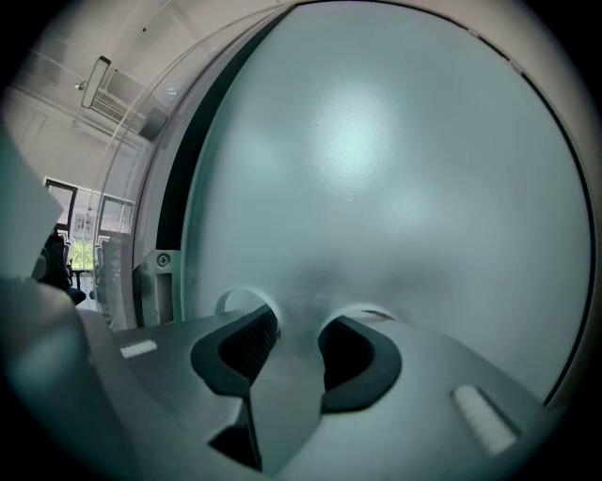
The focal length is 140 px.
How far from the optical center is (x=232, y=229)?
0.104 m

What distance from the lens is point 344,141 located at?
0.297 ft

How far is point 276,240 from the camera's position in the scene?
3.89 inches

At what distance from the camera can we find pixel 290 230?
0.319 ft

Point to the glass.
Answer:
(377,170)

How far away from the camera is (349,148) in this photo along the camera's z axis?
0.089 meters

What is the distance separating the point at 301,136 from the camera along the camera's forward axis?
97mm

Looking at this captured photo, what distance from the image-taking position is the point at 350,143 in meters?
0.090

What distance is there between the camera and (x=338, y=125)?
0.092 meters
